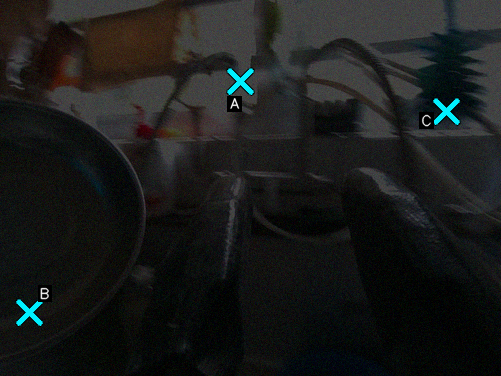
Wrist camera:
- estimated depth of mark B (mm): 207
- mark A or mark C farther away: mark A
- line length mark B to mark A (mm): 366
